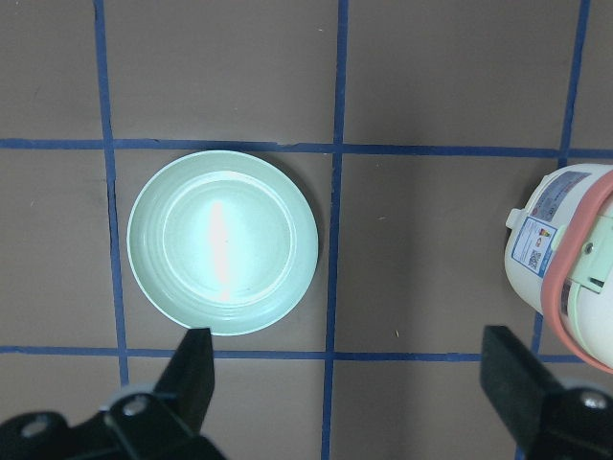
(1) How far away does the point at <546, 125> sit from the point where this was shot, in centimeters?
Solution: About 47.2 cm
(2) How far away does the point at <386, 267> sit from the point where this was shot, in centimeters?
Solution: About 49.1 cm
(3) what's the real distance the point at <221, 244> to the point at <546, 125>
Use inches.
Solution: About 14.6 in
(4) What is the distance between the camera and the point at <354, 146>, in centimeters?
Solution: About 47.2 cm
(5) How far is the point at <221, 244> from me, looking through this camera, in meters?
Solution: About 0.481 m
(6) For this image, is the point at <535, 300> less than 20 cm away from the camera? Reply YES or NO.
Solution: NO
